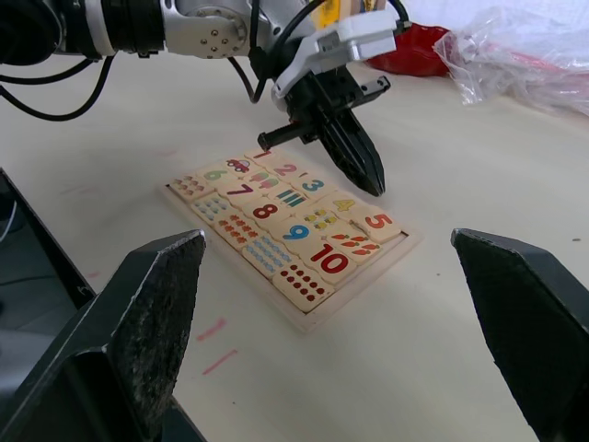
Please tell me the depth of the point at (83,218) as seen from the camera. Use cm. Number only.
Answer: 29.6
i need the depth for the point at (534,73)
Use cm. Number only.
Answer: 45.0
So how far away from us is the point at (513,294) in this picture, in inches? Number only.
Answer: 2.9
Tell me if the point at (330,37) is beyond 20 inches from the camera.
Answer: No.
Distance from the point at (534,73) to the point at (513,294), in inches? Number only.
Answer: 19.8
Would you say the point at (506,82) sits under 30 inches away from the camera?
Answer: Yes.
